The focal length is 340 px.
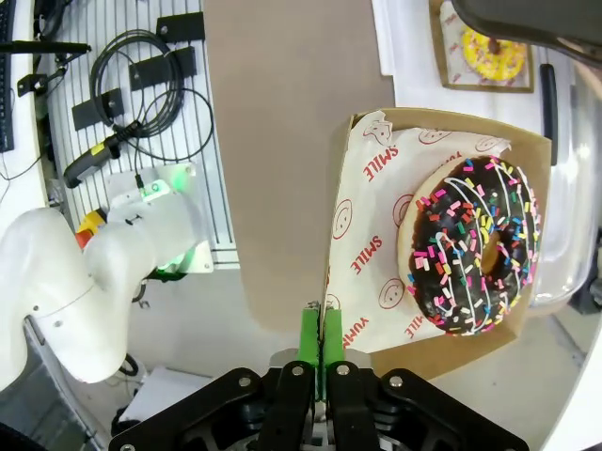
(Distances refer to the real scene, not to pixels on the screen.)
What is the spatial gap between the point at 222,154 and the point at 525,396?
2.211 meters

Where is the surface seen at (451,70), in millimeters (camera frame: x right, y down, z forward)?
(204, -220, 394)

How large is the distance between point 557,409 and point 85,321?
104.49 inches

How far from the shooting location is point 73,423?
227.8 centimetres

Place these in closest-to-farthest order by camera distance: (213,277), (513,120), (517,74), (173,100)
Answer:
(517,74)
(513,120)
(173,100)
(213,277)

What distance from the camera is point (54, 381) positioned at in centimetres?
216.9

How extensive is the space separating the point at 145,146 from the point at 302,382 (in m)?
0.687

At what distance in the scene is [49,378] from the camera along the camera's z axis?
2.096 m

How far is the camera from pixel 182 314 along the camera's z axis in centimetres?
176.7

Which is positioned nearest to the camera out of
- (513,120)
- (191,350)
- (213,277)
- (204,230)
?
(513,120)

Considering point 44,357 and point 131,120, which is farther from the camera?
point 44,357

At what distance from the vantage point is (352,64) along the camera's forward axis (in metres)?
0.420

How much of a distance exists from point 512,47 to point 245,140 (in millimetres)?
403

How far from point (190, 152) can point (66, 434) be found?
10.294 feet

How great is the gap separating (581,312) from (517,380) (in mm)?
839

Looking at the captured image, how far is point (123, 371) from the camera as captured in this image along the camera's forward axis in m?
2.067

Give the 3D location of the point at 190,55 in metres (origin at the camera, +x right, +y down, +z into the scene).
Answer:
(-0.214, -0.341, 0.569)

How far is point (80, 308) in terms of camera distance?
1.188 ft

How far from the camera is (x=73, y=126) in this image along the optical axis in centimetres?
64.8

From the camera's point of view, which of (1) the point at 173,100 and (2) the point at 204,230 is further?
(2) the point at 204,230

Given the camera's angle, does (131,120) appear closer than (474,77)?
No

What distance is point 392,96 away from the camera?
1.399 feet

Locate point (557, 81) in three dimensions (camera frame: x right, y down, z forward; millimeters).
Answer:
(380, -226, 365)
